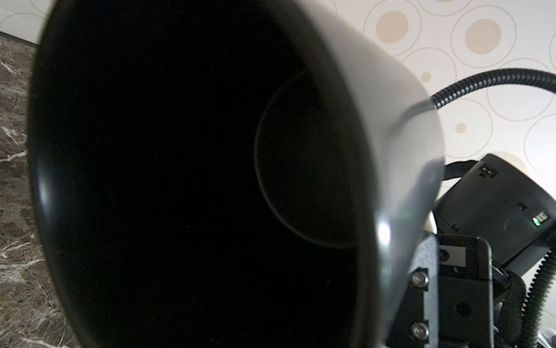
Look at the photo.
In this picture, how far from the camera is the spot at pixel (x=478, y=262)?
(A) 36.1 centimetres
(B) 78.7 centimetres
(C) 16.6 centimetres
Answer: (C)
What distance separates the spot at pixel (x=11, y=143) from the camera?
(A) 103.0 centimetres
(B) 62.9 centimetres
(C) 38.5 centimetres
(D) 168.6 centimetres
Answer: (C)
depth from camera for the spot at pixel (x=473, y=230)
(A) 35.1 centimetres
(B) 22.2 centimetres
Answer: (B)
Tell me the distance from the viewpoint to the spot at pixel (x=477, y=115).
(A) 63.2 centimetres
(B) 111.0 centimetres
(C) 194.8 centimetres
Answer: (A)
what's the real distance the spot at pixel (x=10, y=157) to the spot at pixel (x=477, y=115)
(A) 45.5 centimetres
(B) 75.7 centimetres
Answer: (B)
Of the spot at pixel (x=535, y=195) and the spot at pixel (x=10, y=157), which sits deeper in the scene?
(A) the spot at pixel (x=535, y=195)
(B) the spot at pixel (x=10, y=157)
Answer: (B)
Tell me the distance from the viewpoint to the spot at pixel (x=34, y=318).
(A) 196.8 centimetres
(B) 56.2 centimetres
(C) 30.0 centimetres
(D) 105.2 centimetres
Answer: (C)
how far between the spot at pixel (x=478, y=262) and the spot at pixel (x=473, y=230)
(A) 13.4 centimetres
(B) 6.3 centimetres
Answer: (B)
